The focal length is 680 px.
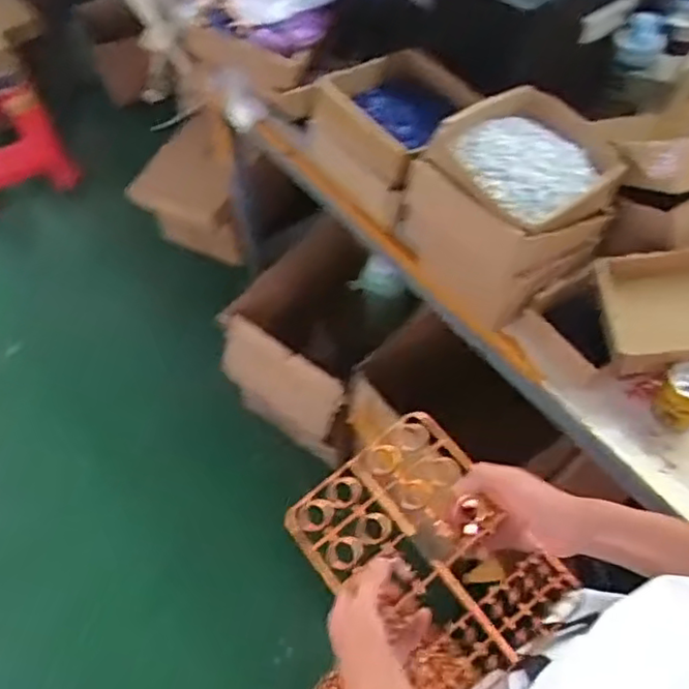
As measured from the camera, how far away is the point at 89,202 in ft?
6.30

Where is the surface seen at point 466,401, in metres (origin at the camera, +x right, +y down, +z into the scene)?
(0.198, 0.094, 1.114)

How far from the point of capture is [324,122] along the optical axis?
101.6cm

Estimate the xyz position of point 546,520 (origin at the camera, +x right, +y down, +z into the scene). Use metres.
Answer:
(0.171, 0.149, 0.578)

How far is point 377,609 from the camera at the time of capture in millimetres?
586

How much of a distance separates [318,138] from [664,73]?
535 mm

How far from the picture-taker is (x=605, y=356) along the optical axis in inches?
35.00

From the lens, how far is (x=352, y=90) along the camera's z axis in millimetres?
1048

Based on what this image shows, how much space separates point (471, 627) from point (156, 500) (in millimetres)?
1460

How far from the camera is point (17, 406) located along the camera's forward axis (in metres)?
1.77

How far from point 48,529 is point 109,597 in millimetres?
234

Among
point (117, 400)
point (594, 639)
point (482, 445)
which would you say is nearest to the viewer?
point (594, 639)

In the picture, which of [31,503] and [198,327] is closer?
[31,503]

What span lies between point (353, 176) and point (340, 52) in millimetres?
240

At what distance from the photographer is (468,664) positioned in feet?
1.86

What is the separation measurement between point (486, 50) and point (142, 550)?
4.862 ft

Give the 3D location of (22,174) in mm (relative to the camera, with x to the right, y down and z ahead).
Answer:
(-870, -460, 1844)

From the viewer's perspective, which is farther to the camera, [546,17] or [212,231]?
[212,231]

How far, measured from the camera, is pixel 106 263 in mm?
1944

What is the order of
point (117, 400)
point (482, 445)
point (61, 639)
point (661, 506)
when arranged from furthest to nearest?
point (117, 400), point (61, 639), point (482, 445), point (661, 506)

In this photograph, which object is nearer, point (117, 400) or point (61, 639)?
point (61, 639)

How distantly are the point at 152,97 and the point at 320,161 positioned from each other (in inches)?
19.55

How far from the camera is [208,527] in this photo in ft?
6.23
